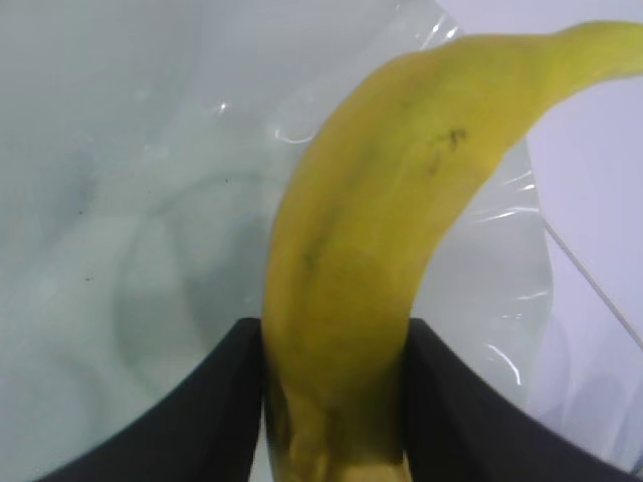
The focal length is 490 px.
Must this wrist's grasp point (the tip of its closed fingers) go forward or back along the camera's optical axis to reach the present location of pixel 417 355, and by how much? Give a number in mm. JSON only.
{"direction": "back", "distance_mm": 22}

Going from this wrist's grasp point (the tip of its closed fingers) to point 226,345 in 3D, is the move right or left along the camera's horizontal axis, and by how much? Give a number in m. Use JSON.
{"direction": "left", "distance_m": 0.022}

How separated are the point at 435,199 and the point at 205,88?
0.322 feet

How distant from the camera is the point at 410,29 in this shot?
0.716 ft

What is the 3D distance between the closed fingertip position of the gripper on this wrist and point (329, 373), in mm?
22

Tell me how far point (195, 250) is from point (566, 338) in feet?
0.859

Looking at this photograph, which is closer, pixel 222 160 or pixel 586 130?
pixel 222 160

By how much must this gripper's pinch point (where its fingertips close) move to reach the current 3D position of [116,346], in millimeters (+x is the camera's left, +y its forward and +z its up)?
(69, 41, -8)

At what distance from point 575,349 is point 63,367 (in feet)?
1.016

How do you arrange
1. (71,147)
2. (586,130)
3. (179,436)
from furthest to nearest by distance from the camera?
(586,130)
(71,147)
(179,436)

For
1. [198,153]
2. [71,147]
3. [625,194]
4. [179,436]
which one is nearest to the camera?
[179,436]

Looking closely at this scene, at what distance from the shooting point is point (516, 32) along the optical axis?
0.906 feet

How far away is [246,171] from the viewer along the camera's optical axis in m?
0.182

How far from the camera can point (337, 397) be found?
10.0 centimetres

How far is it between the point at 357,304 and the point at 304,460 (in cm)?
3.5

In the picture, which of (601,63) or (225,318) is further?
(225,318)

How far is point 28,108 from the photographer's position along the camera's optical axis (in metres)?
0.142

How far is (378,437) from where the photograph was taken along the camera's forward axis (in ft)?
0.342

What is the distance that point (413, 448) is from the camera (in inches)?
4.10

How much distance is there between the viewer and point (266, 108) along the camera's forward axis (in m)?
0.177

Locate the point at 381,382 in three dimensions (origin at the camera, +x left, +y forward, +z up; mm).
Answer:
(-12, 102, -32)

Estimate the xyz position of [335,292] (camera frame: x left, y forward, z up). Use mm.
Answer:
(-3, 95, -13)

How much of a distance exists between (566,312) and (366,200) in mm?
282

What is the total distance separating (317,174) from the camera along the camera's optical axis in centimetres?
9.8

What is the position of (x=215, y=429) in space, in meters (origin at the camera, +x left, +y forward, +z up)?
(0.016, 0.075, -0.031)

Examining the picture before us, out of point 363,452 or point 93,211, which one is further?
point 93,211

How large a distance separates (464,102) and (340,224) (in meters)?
0.034
